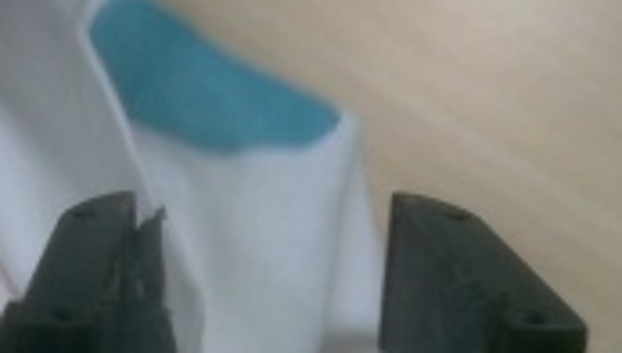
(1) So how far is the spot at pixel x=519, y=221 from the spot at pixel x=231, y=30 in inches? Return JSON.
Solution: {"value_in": 4.1}
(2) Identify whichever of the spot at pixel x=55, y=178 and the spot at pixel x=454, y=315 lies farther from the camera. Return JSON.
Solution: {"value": "spot at pixel x=55, y=178"}
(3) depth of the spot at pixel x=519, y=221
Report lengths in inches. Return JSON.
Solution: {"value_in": 9.2}
